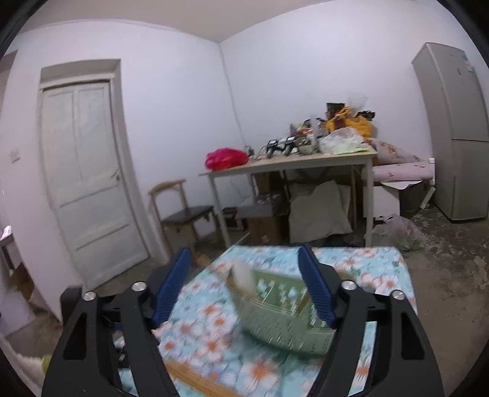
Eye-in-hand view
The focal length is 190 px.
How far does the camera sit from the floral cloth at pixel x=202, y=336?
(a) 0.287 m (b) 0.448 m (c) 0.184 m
(a) 0.287 m
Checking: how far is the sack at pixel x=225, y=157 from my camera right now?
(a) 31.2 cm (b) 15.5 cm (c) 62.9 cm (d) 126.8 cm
(d) 126.8 cm
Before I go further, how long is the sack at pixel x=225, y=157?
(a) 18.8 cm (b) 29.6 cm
(b) 29.6 cm
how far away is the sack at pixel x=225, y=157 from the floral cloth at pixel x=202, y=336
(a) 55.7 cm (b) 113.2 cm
(b) 113.2 cm
